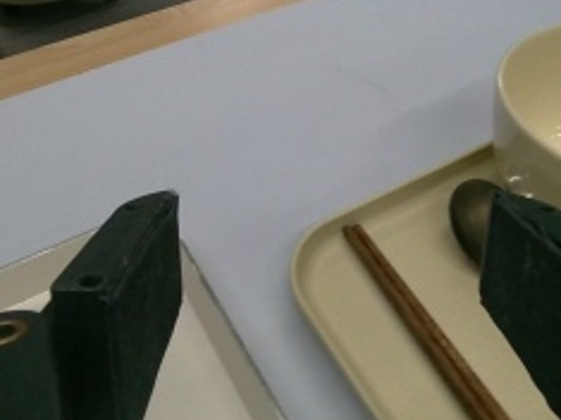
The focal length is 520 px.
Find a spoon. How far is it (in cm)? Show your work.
Position in the image: (476, 192)
Opposite edges: (461, 247), (479, 180)
Apparent size = sqrt((479 - 461)^2 + (247 - 180)^2) = 69 px
Real size: about 3.1 cm
Distance from the camera = focal length * real size / apparent size = 520 * 3.1 / 69 = 23.4 cm
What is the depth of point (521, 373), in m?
0.19
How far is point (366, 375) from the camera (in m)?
0.20
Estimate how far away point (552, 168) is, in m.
0.19
